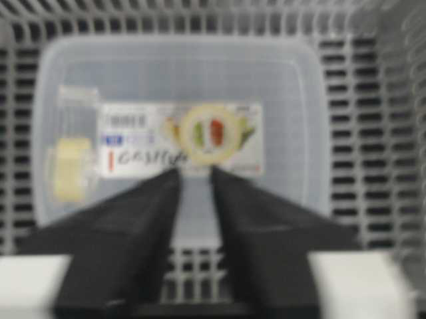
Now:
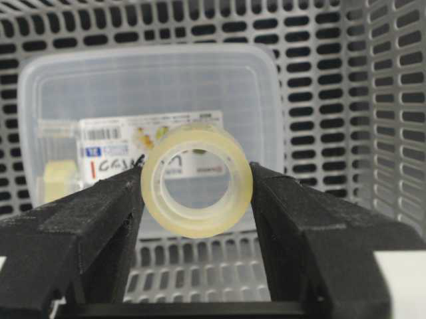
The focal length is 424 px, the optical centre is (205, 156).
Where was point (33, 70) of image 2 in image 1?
[58, 47]
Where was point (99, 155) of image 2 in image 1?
[120, 145]
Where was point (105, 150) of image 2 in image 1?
[127, 140]
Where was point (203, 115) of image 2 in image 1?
[240, 108]
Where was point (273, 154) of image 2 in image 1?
[318, 157]
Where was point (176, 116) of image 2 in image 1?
[210, 107]
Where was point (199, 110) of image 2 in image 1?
[236, 102]
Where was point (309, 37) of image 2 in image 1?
[344, 60]
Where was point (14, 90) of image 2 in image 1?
[28, 92]
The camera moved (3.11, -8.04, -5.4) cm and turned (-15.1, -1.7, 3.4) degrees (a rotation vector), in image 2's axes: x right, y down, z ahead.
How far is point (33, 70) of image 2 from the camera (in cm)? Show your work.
Same point in image 1: (58, 47)
Lens distortion: small
Without the rotation = (58, 47) rotated by (15.1, 1.7, -3.4) degrees = (47, -72)
Shift in y = -72 - 70 = -142 px
Pixels from centre = -72 - 156 = -228 px
Depth = (focal length * move down - pixels from centre * move ahead) / shift = (424 * (-8.04) - (-228) * (-5.4)) / (-142) = (-3408.96 - 1231.2) / (-142) = -4640.16 / (-142) = 32.7 cm
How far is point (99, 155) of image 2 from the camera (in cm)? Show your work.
Same point in image 1: (120, 145)
Lens distortion: small
Without the rotation = (120, 145) rotated by (15.1, 1.7, -3.4) degrees = (126, 35)
Shift in y = 35 - 155 = -120 px
Pixels from centre = 35 - 156 = -121 px
Depth = (focal length * move down - pixels from centre * move ahead) / shift = (424 * (-8.04) - (-121) * (-5.4)) / (-120) = (-3408.96 - 653.4) / (-120) = -4062.36 / (-120) = 33.9 cm
